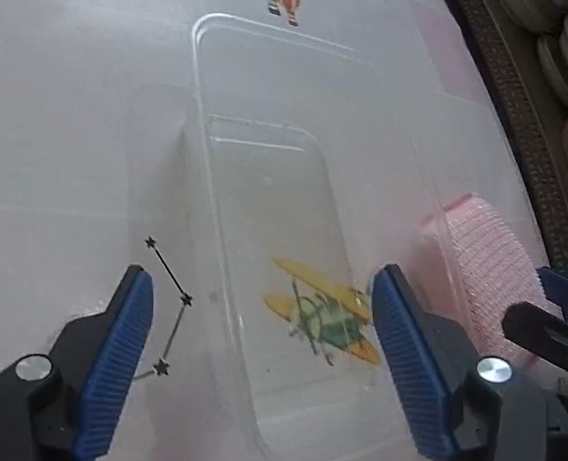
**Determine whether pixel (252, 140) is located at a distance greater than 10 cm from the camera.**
Yes

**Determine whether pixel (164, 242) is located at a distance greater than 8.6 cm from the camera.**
Yes

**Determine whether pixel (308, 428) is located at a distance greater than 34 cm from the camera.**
No

